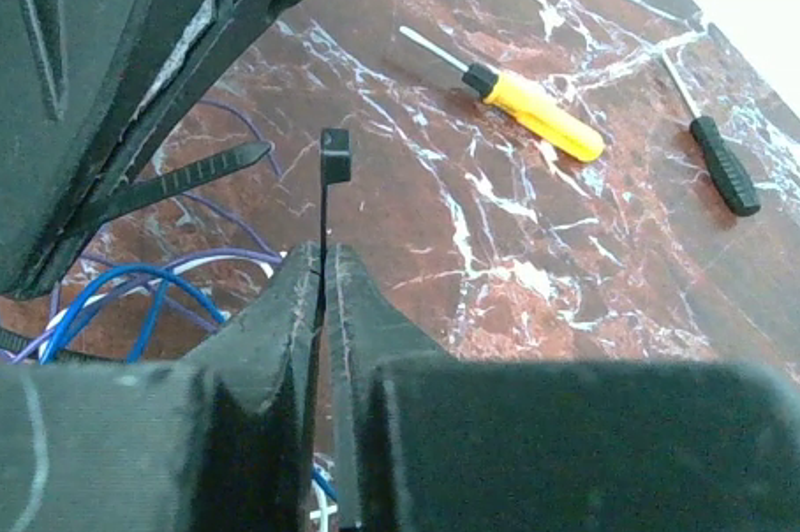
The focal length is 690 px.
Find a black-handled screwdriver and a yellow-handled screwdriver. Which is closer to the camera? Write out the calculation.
Black-handled screwdriver: at (730, 175), depth ≈ 42.2 cm
Yellow-handled screwdriver: at (503, 88), depth ≈ 37.2 cm
Comparison: 37.2 < 42.2
Closer to the camera: yellow-handled screwdriver
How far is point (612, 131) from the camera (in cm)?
42.2
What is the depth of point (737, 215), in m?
0.422
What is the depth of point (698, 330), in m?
0.343
